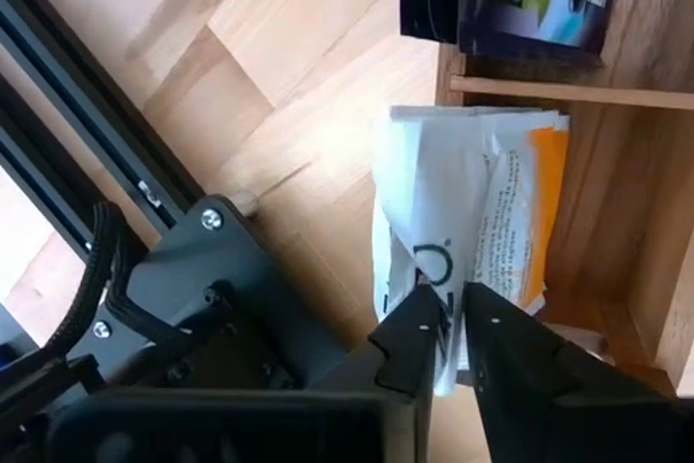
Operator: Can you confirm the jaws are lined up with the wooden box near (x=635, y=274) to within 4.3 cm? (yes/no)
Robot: No.
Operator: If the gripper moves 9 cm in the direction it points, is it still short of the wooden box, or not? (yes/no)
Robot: No.
